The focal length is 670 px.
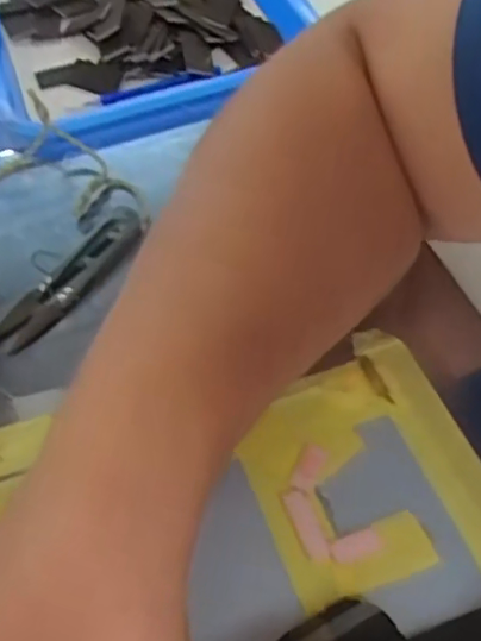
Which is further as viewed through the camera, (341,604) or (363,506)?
(363,506)

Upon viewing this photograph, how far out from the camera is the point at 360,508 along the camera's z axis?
278 mm

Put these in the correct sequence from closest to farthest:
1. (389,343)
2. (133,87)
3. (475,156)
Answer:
(475,156) < (389,343) < (133,87)

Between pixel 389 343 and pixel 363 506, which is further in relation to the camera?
pixel 389 343

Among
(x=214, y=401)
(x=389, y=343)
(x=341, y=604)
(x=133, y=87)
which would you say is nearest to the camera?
(x=214, y=401)

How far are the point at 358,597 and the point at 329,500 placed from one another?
0.140ft

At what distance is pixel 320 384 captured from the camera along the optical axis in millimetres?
314

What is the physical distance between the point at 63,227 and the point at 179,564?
248 mm

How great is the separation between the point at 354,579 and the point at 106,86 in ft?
1.216

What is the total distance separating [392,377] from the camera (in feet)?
1.036

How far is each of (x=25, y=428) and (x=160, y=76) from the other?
27.8 centimetres

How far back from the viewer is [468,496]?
27.8 cm

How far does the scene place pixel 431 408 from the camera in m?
0.303

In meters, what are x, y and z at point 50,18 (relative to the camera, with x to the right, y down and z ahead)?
(-0.142, -0.223, 0.533)

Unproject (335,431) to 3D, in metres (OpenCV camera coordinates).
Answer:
(0.043, 0.051, 0.301)

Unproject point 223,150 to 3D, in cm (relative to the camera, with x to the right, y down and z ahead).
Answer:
(-0.7, -6.6, 27.8)

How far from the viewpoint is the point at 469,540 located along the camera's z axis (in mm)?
266

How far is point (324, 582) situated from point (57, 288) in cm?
20.1

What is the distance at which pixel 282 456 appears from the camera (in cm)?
29.2

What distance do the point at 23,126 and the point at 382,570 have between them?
1.108ft

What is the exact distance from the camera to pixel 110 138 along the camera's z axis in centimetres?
43.4

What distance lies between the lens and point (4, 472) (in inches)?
11.50
